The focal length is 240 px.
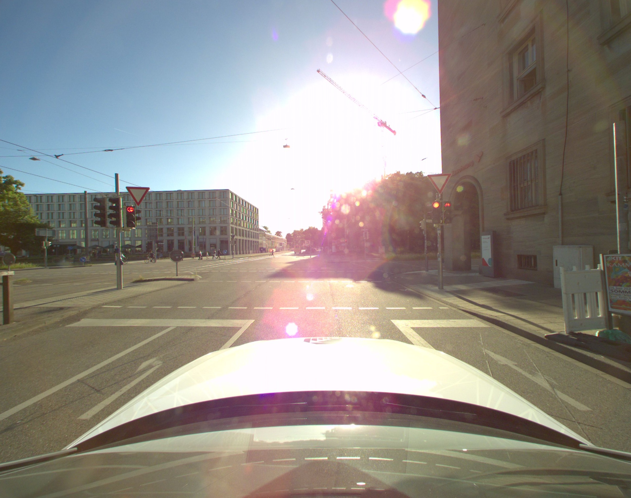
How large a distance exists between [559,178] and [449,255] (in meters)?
7.05

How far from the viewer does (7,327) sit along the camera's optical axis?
4.53 meters

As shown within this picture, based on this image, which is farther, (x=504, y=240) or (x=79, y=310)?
(x=504, y=240)

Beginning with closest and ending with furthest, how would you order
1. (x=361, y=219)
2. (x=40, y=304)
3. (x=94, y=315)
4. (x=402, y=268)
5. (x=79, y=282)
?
(x=94, y=315)
(x=40, y=304)
(x=79, y=282)
(x=402, y=268)
(x=361, y=219)

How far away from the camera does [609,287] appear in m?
3.59

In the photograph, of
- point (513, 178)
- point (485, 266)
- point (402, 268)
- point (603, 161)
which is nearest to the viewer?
point (603, 161)

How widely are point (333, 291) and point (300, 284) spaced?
214cm

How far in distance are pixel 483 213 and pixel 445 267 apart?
4.38 metres

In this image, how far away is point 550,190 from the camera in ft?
25.2

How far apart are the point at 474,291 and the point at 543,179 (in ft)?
14.4

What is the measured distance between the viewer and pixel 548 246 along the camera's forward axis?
7.79 metres

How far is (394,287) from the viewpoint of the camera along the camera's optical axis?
31.0ft

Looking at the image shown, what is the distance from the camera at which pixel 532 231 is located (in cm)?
836

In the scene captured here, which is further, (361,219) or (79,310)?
(361,219)

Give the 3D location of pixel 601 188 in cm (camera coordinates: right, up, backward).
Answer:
(745, 154, -625)

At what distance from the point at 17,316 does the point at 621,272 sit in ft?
36.1

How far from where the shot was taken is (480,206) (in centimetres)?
1100

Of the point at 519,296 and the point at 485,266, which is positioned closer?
the point at 519,296

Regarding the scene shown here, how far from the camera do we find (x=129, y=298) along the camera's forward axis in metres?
7.49

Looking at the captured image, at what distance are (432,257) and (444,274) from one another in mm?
13380

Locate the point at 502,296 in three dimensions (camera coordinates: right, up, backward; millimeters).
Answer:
(5288, -1386, -6857)

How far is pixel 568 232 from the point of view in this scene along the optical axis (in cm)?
712

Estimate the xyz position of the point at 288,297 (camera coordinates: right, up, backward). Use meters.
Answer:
(-1.03, -1.61, -7.73)
